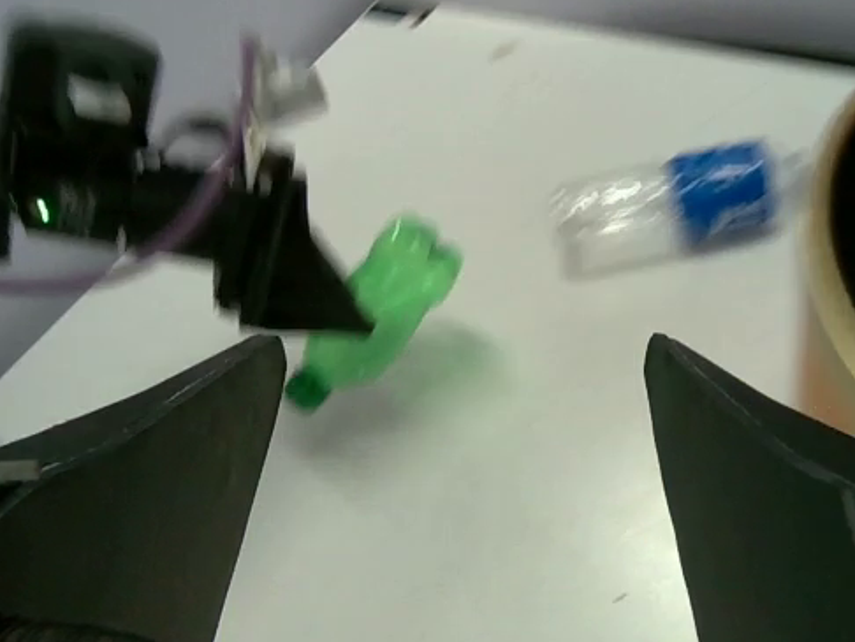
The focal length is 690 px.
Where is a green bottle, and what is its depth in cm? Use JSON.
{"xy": [409, 273], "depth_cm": 47.2}
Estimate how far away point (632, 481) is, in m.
0.456
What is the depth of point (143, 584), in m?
0.093
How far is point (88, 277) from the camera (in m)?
0.798
